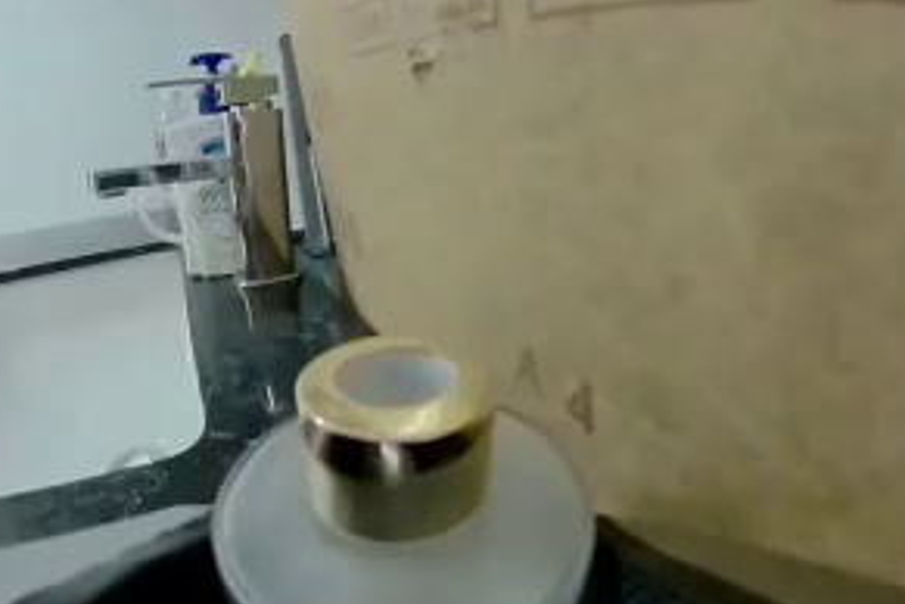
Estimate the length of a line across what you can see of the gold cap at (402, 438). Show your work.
Actual size: about 2.7 cm
Endpoints: (303, 438), (489, 438)
Size in the image = 489 - 303 = 186 px
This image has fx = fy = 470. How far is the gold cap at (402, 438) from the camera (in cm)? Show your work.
Distance = focal length * actual size / size in the image = 470 * 2.7 / 186 = 6.8 cm
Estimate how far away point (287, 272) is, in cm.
41.1
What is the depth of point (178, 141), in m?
0.388
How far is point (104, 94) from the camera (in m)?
1.698
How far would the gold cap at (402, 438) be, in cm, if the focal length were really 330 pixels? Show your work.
Distance = focal length * actual size / size in the image = 330 * 2.7 / 186 = 4.8 cm
